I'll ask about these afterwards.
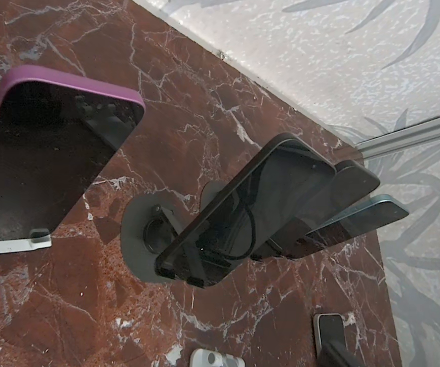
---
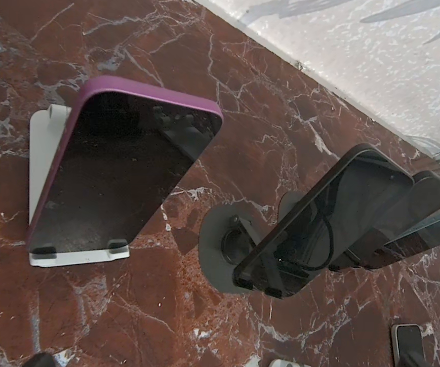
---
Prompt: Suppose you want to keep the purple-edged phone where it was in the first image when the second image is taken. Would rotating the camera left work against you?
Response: yes

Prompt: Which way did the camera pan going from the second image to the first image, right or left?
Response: right

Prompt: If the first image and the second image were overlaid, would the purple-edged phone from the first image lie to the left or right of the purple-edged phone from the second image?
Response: left

